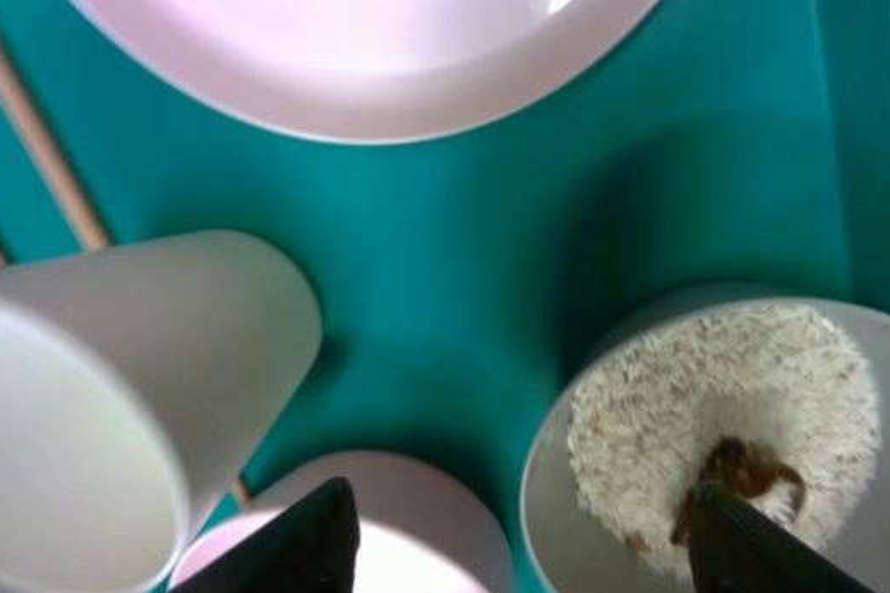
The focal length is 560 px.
1. Work out how far left or right the round pinkish-white plate at column 348, row 71 is from the claw. Reply in plain English.
The arm's lateral step to align the jaws with the round pinkish-white plate at column 348, row 71 is 0.047 m left.
2. How long is a straight line from the fingertips to the chopstick at column 52, row 155? Reply in plain English.
Right now, the chopstick at column 52, row 155 is 0.186 m from the gripper tips.
3. In the wrist camera, up or down from the end effector centerline, how far is the round pinkish-white plate at column 348, row 71? Reply in plain English.
In the tool frame, the up-or-down offset from the tool line to the round pinkish-white plate at column 348, row 71 is 0.067 m up.
